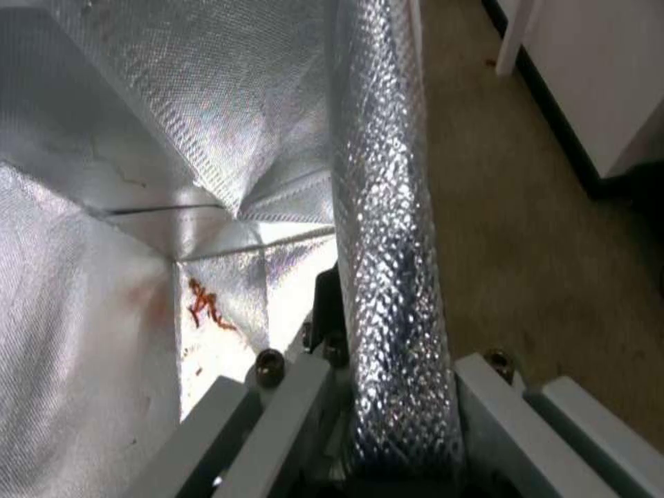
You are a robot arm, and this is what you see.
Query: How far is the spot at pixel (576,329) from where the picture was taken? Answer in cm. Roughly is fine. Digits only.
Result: 77
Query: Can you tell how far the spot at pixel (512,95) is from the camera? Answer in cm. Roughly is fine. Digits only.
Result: 108
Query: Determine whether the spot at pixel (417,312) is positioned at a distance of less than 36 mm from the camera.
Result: No
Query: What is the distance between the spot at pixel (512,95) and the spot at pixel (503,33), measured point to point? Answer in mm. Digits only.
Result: 243
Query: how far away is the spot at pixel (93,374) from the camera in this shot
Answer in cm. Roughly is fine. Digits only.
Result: 24
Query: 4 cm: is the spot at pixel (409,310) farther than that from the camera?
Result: Yes
